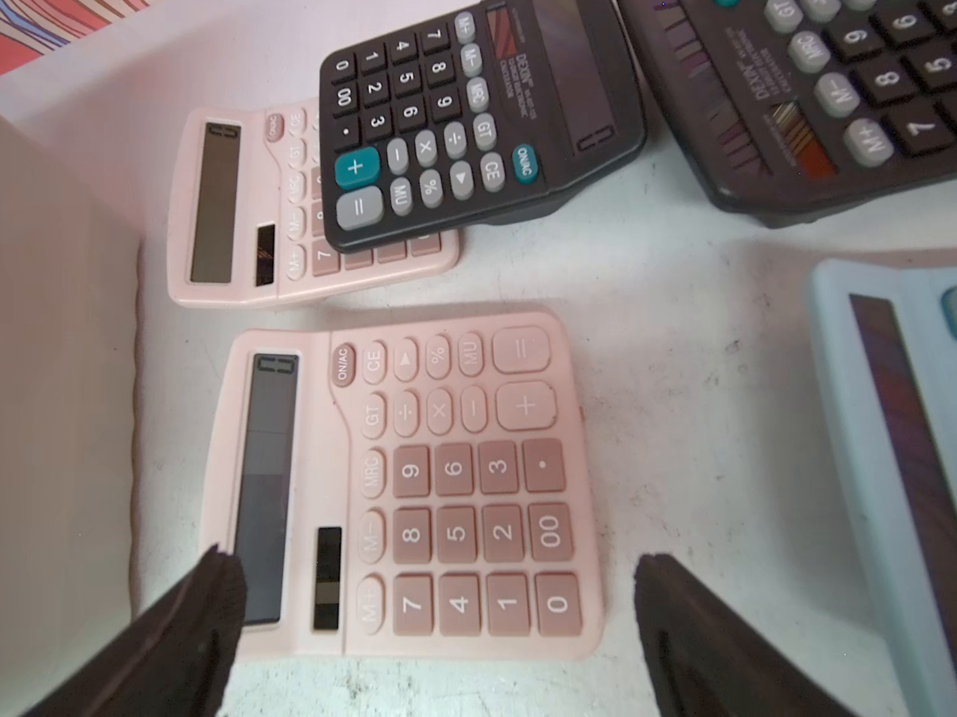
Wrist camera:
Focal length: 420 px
### Does the TCP fall short of the pink calculator at (437, 484) after 5 centimetres along its heading?
[a] No
[b] Yes
[b]

